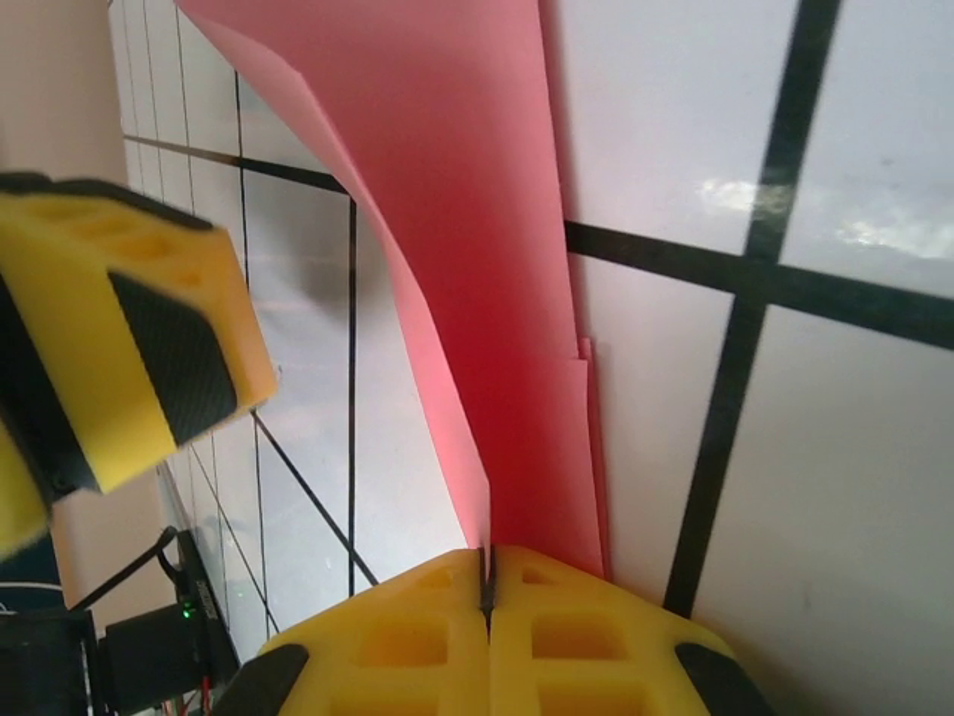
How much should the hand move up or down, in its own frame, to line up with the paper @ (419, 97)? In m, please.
You'd move 0.069m up.
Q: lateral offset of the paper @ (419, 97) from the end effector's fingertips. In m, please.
Just about 0.010m left.
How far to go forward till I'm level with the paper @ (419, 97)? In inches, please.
Close to 0.9in.
